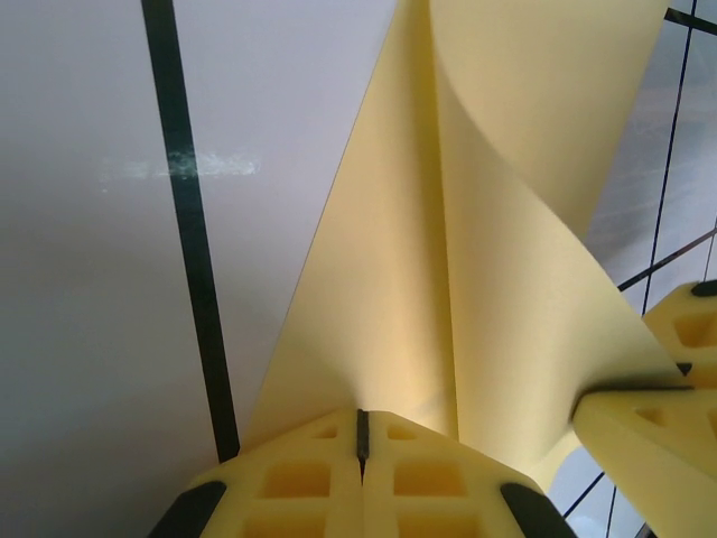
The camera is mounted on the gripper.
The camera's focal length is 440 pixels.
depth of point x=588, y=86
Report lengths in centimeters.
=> 13.0 cm
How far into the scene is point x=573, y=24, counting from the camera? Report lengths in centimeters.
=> 11.8 cm
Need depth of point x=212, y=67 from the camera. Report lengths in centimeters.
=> 6.2 cm
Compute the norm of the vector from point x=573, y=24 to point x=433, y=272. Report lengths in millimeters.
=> 80 mm
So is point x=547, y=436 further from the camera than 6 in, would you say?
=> no
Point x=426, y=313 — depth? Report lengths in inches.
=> 4.1 in
